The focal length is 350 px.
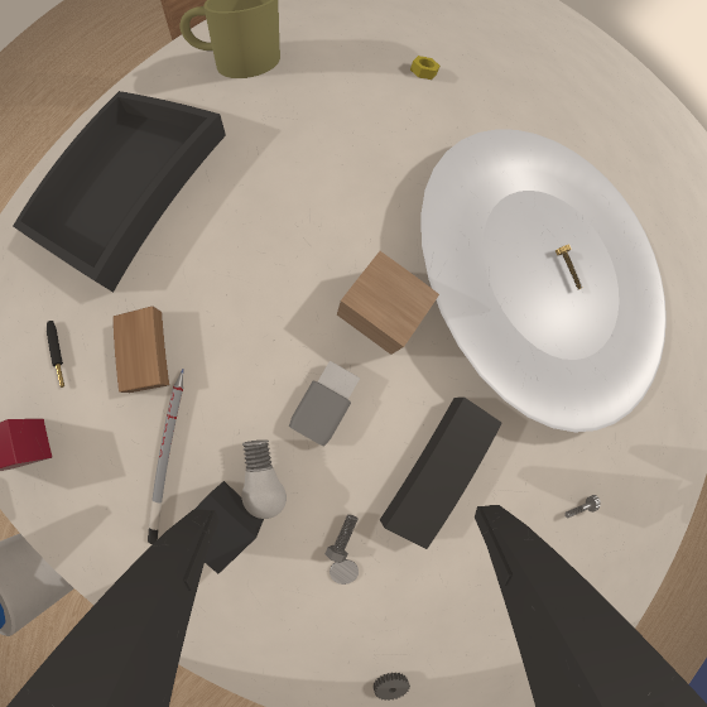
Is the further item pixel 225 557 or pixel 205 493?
pixel 205 493

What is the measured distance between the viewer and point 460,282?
230 mm

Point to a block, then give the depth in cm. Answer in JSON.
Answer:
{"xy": [441, 472], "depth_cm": 20.7}

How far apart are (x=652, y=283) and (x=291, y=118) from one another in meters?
0.375

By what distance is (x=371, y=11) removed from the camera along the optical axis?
293 mm

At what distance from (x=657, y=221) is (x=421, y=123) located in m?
0.320

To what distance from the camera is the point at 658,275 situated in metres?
0.252

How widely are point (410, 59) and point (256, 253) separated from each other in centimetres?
28.3

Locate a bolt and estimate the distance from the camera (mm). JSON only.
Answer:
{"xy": [342, 540], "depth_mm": 201}

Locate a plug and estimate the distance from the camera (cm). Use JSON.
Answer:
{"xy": [325, 404], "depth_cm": 20.9}

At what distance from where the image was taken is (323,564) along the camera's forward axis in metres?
0.206

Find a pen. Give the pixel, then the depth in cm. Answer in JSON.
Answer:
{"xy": [164, 458], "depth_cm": 19.8}

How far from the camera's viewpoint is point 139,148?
9.02 inches

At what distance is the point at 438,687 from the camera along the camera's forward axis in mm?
197

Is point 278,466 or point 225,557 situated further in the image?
point 278,466

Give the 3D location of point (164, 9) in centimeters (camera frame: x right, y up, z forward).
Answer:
(-59.0, 107.6, 59.2)

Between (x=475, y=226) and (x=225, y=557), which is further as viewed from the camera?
(x=475, y=226)

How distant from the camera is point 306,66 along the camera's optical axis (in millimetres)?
264

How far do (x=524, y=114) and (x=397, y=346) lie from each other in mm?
314

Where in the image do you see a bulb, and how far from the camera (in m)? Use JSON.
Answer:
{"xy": [261, 482], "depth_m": 0.188}

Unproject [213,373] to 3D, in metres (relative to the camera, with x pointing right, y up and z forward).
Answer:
(-0.091, -0.013, 0.216)

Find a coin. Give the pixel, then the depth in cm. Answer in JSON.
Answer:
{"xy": [344, 572], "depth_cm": 20.5}

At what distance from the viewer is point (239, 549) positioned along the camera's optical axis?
169mm
